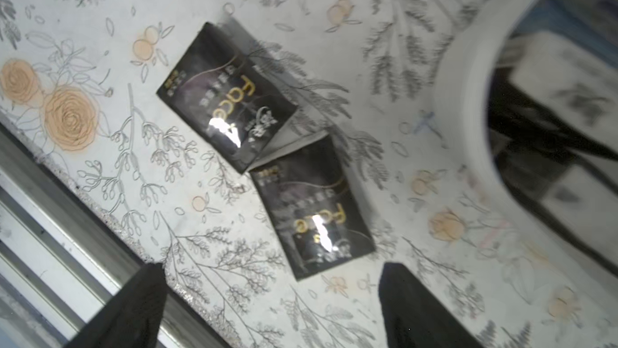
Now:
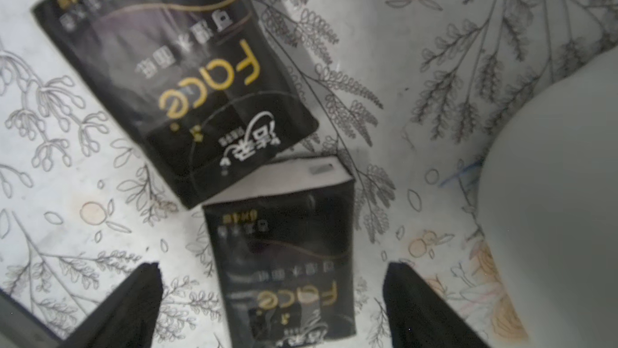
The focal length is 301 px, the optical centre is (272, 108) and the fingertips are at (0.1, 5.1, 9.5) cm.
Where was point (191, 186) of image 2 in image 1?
[238, 159]
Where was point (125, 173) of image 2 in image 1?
[211, 173]
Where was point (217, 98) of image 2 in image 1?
[238, 106]
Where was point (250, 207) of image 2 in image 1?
[272, 164]
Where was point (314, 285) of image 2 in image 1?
[326, 209]
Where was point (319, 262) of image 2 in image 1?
[324, 191]
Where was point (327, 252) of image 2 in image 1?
[326, 182]
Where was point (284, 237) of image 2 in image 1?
[296, 177]
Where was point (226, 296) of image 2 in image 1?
[277, 230]
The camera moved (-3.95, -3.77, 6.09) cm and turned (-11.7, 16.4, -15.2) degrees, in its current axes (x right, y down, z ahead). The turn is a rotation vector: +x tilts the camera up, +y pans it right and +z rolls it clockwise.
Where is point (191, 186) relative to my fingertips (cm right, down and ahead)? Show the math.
In image 1: (238, 159)
Lens distortion: small
Corrected for the turn = (238, 159) rotated by (11.7, -16.4, 15.2) degrees = (142, 75)
Shift in y = 75 - 186 = -111 px
Pixels from centre = 75 - 108 = -33 px
Depth = (focal length * move down - pixels from centre * move ahead) / shift = (301 * (-3.77) - (-33) * 6.09) / (-111) = (-1134.77 - (-200.97)) / (-111) = -933.8 / (-111) = 8.4 cm
Right of the camera: about -2.3 cm
Down from the camera: about 2.0 cm
From the fingertips = (right, down, depth) - fingertips = (-2.3, 2.0, 8.4) - (0.1, 5.1, 9.5) = (-2.4, -3.1, -1.1) cm
If I closed now, would that point be between the fingertips? no
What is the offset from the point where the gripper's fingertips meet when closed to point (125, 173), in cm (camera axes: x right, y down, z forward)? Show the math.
In image 1: (211, 173)
Lens distortion: small
Corrected for the turn = (211, 173) rotated by (11.7, -16.4, 15.2) degrees = (107, 83)
Shift in y = 83 - 173 = -90 px
Pixels from centre = 83 - 108 = -25 px
Depth = (focal length * move down - pixels from centre * move ahead) / shift = (301 * (-3.77) - (-25) * 6.09) / (-90) = (-1134.77 - (-152.25)) / (-90) = -982.52 / (-90) = 10.9 cm
Right of the camera: about -5.3 cm
Down from the camera: about 2.2 cm
From the fingertips = (right, down, depth) - fingertips = (-5.3, 2.2, 10.9) - (0.1, 5.1, 9.5) = (-5.4, -2.9, 1.4) cm
If I closed now, would that point be between the fingertips? no
